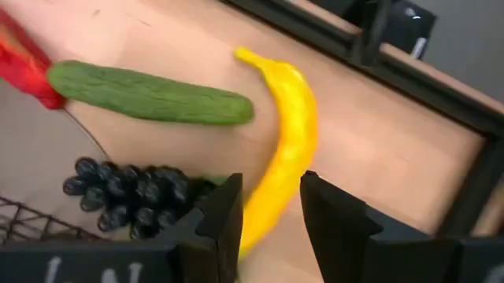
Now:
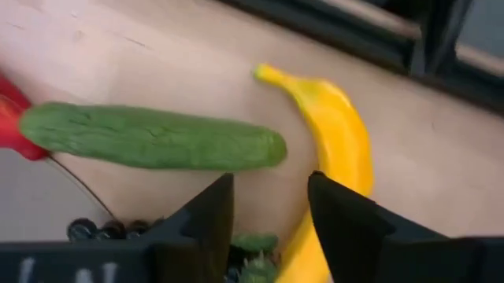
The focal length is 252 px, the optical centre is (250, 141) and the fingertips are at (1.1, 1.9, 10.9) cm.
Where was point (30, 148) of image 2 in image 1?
[50, 97]
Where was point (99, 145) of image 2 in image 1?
[108, 96]
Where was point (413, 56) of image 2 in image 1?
[353, 50]
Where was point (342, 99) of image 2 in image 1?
[299, 77]
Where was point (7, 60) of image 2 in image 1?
[34, 27]
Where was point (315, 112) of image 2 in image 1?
[279, 86]
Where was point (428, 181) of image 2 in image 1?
[363, 150]
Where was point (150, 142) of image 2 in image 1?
[149, 97]
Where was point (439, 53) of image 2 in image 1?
[370, 48]
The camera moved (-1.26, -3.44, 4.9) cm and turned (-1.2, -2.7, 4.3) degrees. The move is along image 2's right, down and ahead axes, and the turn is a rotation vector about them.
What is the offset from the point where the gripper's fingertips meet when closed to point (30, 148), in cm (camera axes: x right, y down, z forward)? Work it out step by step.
In image 1: (50, 97)
Lens distortion: small
Without the rotation = (50, 97) rotated by (1.2, 2.7, -4.3) degrees = (65, 107)
Parallax in y = 107 - 148 = -41 px
Pixels from centre = 107 - 141 = -34 px
Depth = (focal length * move down - pixels from centre * move ahead) / parallax = (252 * (-3.44) - (-34) * 4.9) / (-41) = (-866.88 - (-166.6)) / (-41) = -700.28 / (-41) = 17.1 cm
Right of the camera ~ -15.2 cm
Down from the camera ~ 0.6 cm
From the fingertips = (right, down, depth) - fingertips = (-15.2, 0.6, 17.1) - (1.1, 1.9, 10.9) = (-16.3, -1.3, 6.2) cm
Would the fingertips close on that exact spot? no
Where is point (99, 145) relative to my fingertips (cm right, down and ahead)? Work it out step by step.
In image 1: (108, 96)
Lens distortion: small
Without the rotation = (108, 96) rotated by (1.2, 2.7, -4.3) degrees = (120, 102)
Parallax in y = 102 - 145 = -43 px
Pixels from centre = 102 - 141 = -39 px
Depth = (focal length * move down - pixels from centre * move ahead) / parallax = (252 * (-3.44) - (-39) * 4.9) / (-43) = (-866.88 - (-191.1)) / (-43) = -675.78 / (-43) = 15.7 cm
Right of the camera = (x - centre x) * depth / focal length = (99 - 250) * 15.7 / 252 = -9.4 cm
Down from the camera = (y - centre y) * depth / focal length = (145 - 141) * 15.7 / 252 = 0.2 cm
From the fingertips = (right, down, depth) - fingertips = (-9.4, 0.2, 15.7) - (1.1, 1.9, 10.9) = (-10.5, -1.7, 4.8) cm
Would the fingertips close on that exact spot? no
